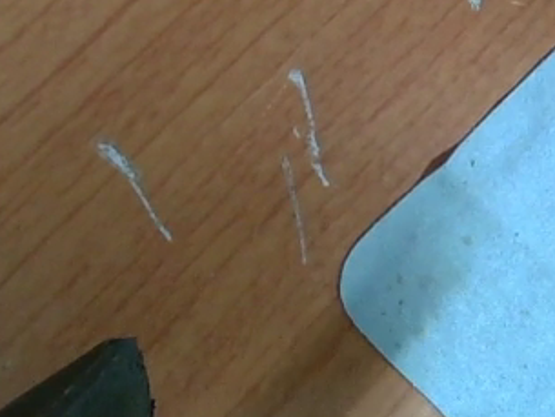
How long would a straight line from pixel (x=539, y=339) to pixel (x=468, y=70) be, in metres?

approx. 0.051 m

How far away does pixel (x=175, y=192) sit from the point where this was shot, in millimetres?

approx. 120 mm

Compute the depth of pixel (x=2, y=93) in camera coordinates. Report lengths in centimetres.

approx. 11.6 cm

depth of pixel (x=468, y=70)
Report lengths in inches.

approx. 4.8 in

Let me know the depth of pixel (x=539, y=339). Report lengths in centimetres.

approx. 12.9 cm

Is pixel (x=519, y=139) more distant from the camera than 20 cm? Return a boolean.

false

